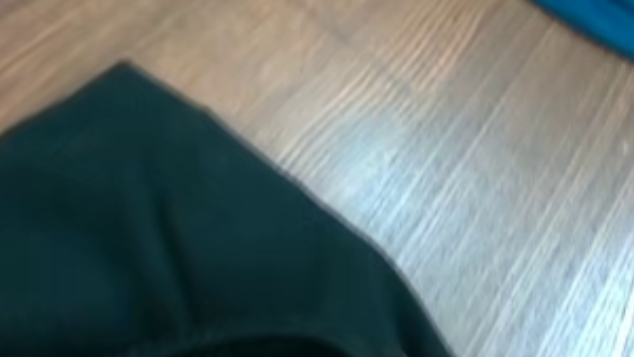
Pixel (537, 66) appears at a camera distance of 337 millimeters.
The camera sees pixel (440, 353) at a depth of 234 millimeters.
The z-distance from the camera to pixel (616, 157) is 324 millimeters.
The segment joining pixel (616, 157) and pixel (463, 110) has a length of 83 millimeters.
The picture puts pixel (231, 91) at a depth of 277 millimeters.
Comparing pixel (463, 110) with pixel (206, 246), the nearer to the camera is pixel (206, 246).
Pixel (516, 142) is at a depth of 310 millimeters.
